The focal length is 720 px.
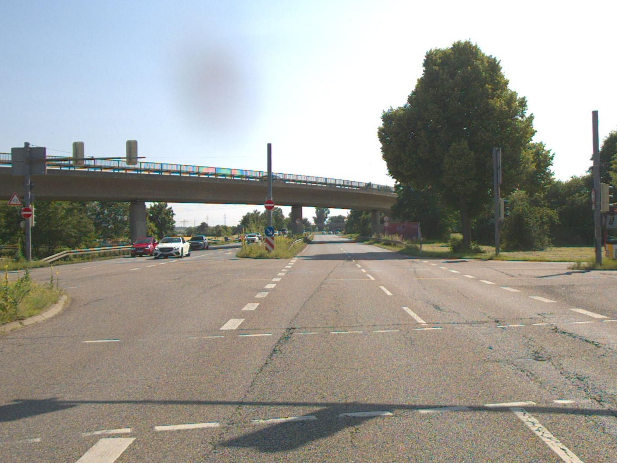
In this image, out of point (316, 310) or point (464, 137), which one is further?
point (464, 137)

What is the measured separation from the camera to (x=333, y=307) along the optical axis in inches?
584

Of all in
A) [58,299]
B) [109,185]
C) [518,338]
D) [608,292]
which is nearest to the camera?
[518,338]

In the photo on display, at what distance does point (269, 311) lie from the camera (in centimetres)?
1413

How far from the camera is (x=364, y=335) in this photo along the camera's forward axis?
10.7 meters

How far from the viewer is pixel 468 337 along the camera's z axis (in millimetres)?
10447

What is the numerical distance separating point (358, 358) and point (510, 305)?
7.07 meters

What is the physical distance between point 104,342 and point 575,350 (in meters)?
6.41

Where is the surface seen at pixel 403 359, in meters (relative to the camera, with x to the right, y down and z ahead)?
(1.15, 1.48, 8.75)

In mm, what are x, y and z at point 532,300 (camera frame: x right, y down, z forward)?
(5105, 1492, 16236)

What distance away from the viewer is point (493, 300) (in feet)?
52.9

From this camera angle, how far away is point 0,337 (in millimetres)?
10748

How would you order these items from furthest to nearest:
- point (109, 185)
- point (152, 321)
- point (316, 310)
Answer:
point (109, 185) > point (316, 310) > point (152, 321)

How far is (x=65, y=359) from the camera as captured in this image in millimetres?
8960

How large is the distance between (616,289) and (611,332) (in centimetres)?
882

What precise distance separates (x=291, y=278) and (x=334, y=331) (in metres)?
13.5

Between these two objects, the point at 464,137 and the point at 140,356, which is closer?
the point at 140,356

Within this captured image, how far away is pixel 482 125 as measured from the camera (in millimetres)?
50854

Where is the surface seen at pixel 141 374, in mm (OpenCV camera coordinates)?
(-1817, 1480, 7937)

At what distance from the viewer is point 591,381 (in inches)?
294

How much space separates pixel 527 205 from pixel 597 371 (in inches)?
2265

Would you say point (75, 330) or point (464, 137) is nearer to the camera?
point (75, 330)

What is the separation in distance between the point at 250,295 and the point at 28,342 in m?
7.90
